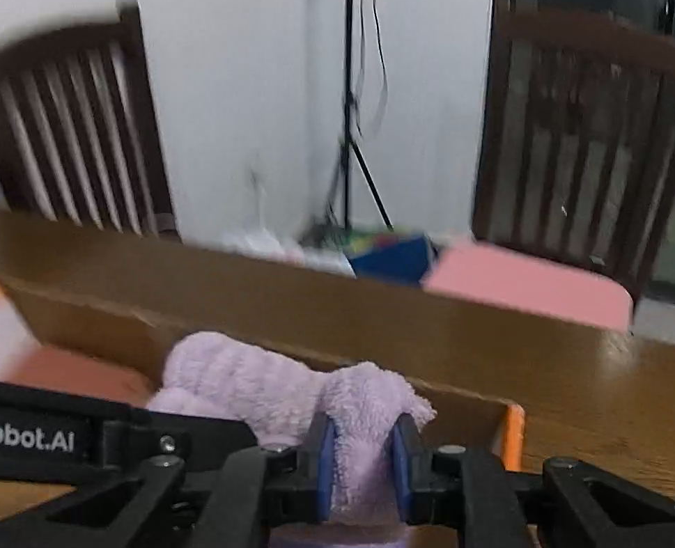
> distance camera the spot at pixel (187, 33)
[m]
Around 1.063 m.
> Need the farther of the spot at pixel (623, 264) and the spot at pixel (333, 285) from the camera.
The spot at pixel (623, 264), by depth.
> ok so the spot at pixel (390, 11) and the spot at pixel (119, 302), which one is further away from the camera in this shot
My answer is the spot at pixel (390, 11).
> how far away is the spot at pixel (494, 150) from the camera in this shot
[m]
Maybe 0.891 m.
